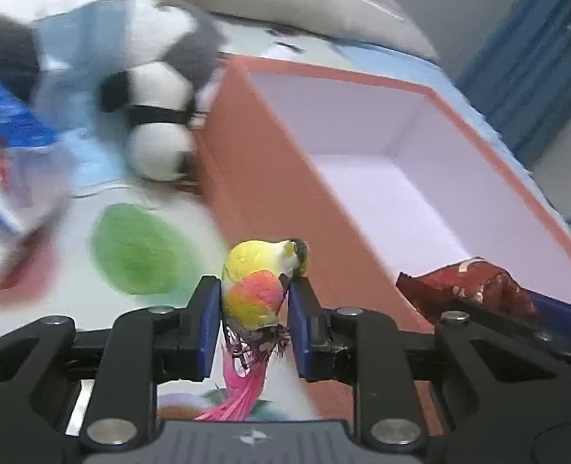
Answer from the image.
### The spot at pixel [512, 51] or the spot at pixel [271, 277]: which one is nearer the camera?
The spot at pixel [271, 277], by the look of it.

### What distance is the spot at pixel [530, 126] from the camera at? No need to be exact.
Looks like 2.22 meters.

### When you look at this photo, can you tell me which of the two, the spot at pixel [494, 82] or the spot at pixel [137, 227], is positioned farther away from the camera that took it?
It would be the spot at pixel [494, 82].

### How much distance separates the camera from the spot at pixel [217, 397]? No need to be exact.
Estimated at 0.31 meters.

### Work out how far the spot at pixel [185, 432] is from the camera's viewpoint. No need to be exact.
Looks like 0.06 meters.

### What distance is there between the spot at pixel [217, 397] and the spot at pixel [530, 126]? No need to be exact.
Roughly 2.40 meters in a straight line.

